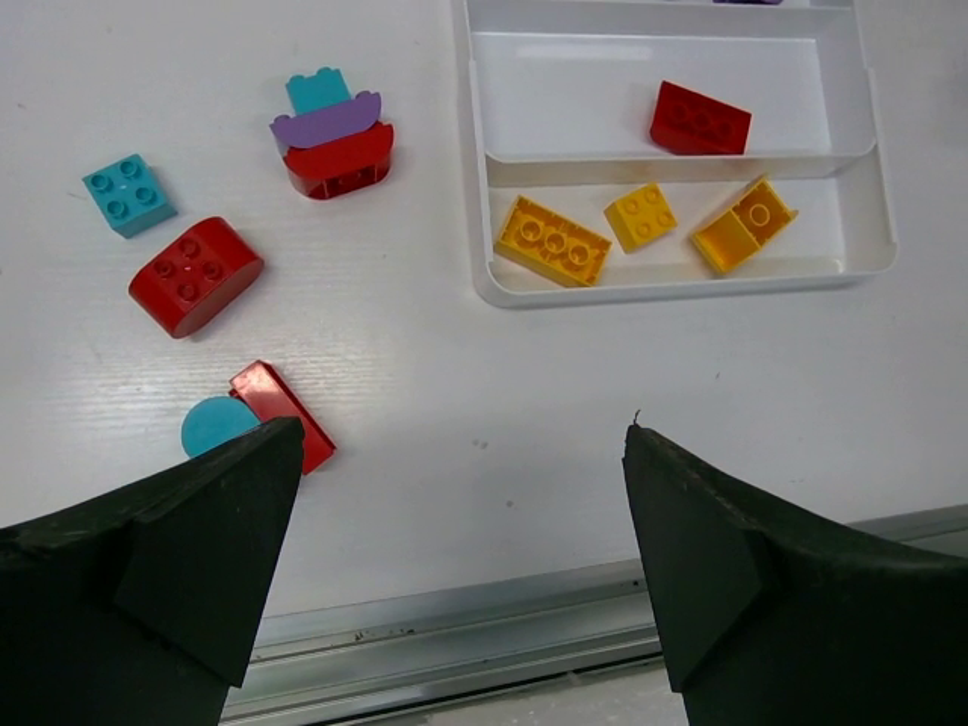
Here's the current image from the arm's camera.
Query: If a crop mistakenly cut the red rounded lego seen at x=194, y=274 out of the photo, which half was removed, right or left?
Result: left
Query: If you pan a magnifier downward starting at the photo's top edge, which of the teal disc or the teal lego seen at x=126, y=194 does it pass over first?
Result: the teal lego
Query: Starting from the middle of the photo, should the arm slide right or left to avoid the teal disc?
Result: right
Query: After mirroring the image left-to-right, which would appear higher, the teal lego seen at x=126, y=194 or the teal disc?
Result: the teal lego
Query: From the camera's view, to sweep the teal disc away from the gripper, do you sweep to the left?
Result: yes
